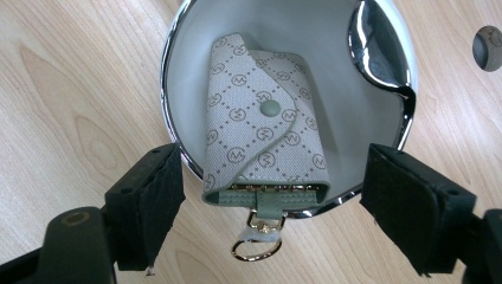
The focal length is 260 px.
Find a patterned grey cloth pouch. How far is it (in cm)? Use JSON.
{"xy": [265, 172], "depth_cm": 12.2}
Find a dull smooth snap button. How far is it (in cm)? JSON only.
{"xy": [270, 107], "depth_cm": 13.5}
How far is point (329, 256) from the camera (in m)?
0.237
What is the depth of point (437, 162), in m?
0.265
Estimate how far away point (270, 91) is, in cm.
14.1
